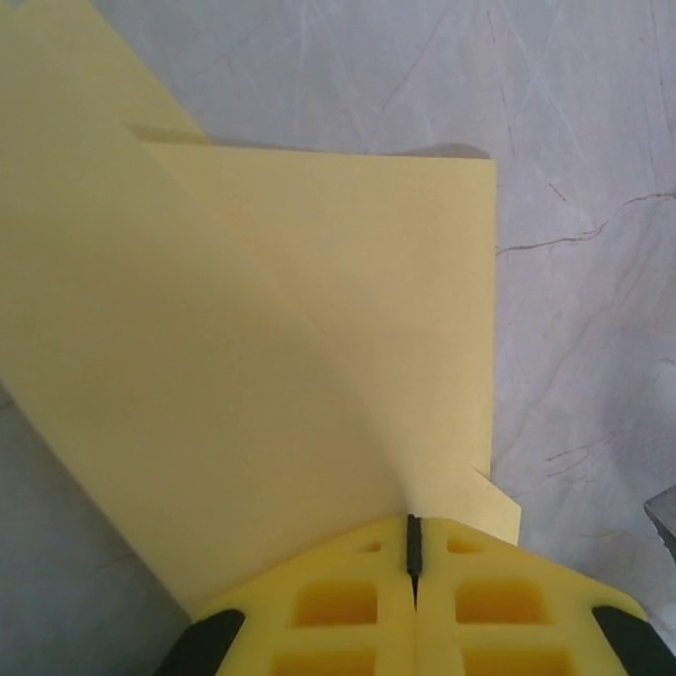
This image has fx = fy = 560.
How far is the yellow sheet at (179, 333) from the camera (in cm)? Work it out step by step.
Actual size ≈ 3.0 cm
Endpoints: (59, 457), (255, 257)
Apparent size = √((255 − 59)² + (457 − 257)²) = 280 px
Depth = focal length × actual size ÷ apparent size = 560 × 3.0 ÷ 280 = 6.0 cm
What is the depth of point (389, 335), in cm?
8.4
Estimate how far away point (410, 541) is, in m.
0.079
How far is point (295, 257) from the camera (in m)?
0.070
